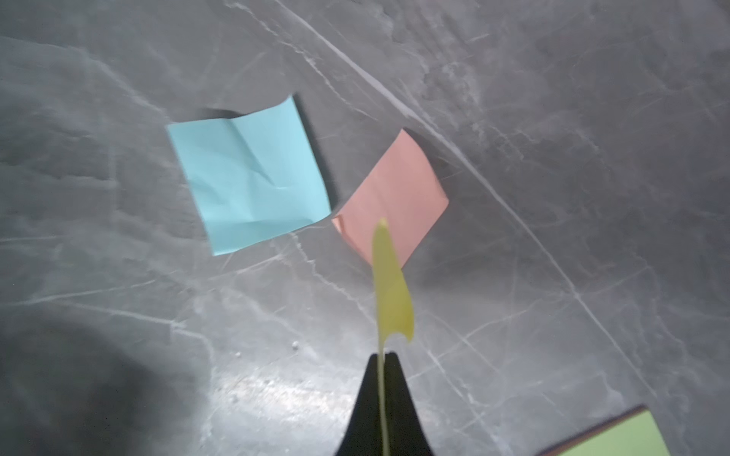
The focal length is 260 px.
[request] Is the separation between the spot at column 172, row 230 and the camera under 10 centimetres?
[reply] No.
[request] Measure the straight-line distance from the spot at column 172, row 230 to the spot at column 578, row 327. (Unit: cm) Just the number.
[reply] 26.6
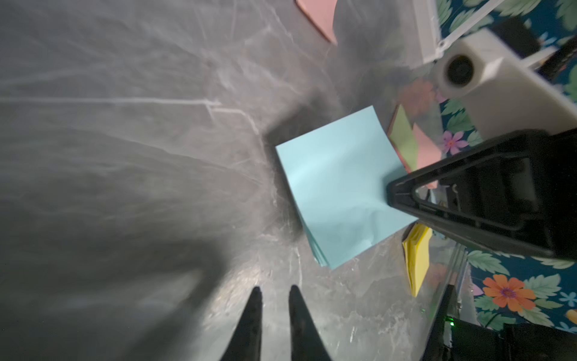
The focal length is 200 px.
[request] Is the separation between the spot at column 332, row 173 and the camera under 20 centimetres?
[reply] Yes.
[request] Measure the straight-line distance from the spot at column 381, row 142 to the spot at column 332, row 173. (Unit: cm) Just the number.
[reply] 4.7
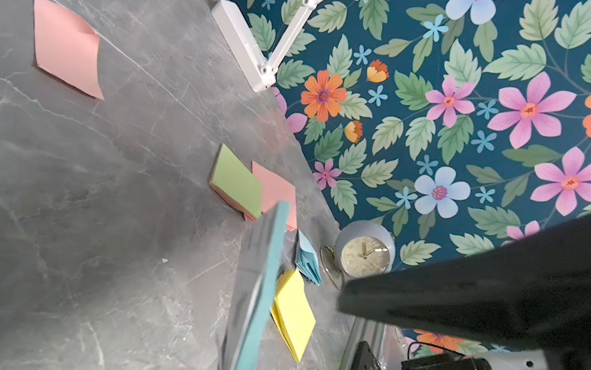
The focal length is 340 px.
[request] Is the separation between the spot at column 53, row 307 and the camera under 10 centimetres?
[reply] No.
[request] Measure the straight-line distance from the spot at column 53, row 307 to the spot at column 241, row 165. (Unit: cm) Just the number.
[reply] 28.9
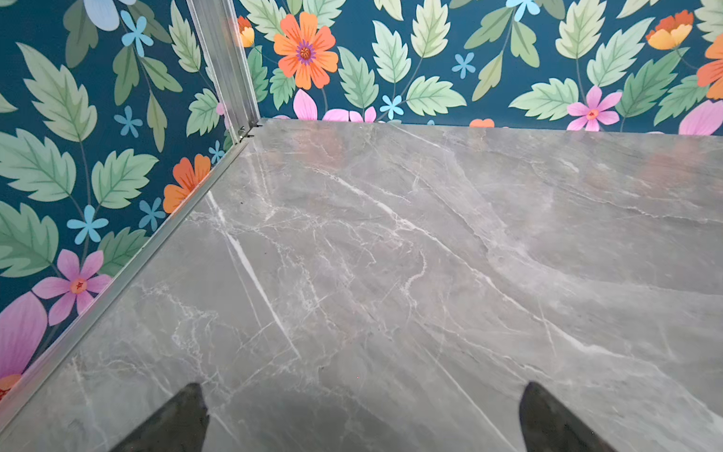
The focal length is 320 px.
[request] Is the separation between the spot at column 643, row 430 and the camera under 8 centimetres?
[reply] No.
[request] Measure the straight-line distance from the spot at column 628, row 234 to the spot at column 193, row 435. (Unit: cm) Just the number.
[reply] 31.9
